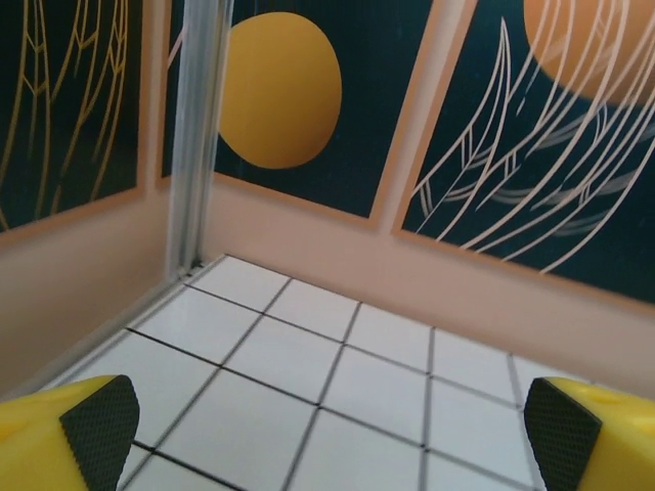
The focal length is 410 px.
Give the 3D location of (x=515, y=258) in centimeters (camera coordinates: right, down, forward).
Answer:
(22.8, 1.2, 48.4)

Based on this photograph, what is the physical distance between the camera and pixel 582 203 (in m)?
0.443

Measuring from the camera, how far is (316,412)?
36.1 cm

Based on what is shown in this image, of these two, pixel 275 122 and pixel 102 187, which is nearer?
pixel 102 187

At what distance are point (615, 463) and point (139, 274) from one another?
492 millimetres

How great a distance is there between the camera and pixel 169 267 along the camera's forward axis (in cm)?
53.7

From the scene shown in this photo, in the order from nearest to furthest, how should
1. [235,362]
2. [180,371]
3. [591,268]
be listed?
[180,371] < [235,362] < [591,268]

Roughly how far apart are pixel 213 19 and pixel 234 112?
10.2 centimetres

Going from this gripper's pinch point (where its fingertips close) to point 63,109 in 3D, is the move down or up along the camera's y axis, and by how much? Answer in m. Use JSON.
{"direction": "up", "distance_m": 0.147}

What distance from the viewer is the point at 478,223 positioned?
0.480m

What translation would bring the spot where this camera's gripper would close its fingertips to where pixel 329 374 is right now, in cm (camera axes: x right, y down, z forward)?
(0.2, 9.4, 31.4)

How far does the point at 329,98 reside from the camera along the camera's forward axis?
46.7cm

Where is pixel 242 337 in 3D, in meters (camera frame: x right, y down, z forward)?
(-0.089, 0.095, 0.429)

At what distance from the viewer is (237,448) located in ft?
1.023

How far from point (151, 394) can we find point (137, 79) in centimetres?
29.6

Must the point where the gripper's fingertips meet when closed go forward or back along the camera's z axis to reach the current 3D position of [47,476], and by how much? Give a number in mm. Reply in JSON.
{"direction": "back", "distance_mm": 27}

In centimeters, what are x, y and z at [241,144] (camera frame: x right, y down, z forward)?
(-10.8, -13.1, 51.5)

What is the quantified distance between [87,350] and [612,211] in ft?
1.812

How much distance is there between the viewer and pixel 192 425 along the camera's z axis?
0.321 metres

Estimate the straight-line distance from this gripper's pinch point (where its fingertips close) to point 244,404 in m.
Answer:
0.286

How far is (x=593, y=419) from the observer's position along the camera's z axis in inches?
2.81

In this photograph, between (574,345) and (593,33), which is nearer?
(593,33)

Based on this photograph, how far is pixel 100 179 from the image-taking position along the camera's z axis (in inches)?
15.39

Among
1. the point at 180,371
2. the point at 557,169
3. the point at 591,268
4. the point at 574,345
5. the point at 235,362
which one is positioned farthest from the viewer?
the point at 574,345

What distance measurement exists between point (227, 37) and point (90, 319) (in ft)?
1.129

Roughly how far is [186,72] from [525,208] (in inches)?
16.21

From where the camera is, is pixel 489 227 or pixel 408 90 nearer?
pixel 408 90
